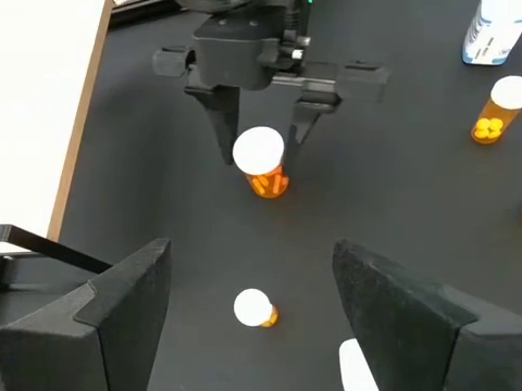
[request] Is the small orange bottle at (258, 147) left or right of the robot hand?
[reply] Right.
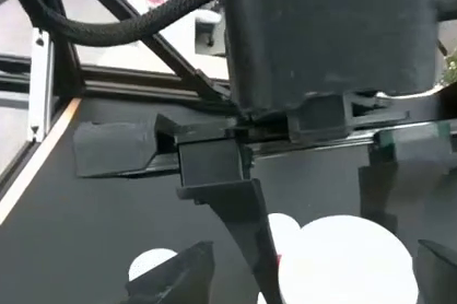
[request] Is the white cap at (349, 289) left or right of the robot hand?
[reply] Right.
